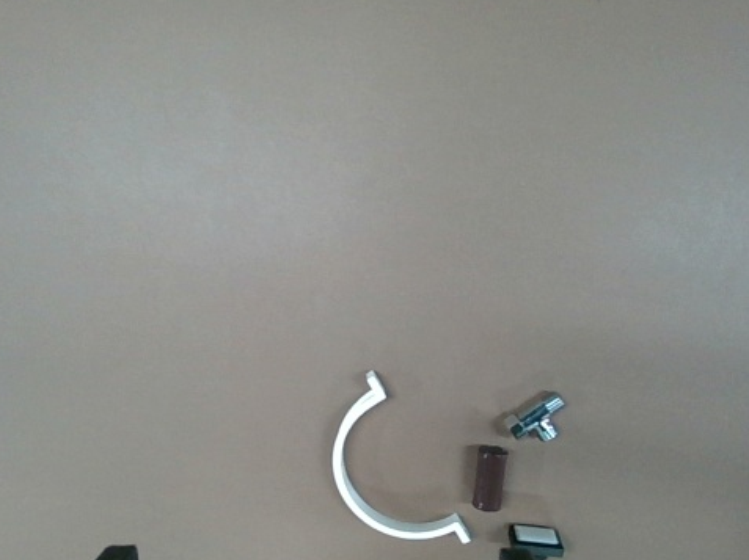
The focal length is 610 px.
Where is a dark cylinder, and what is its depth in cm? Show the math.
Pixel: (493, 457)
Endpoints: (485, 511), (494, 445)
Apparent size = sqrt((494 - 485)^2 + (511 - 445)^2) = 67 px
True size ≈ 6.6 cm
Distance = focal length * true size / apparent size = 610 * 6.6 / 67 = 60.1 cm
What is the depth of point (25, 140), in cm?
60.8
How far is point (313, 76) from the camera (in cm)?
57.6
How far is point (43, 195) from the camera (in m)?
0.616
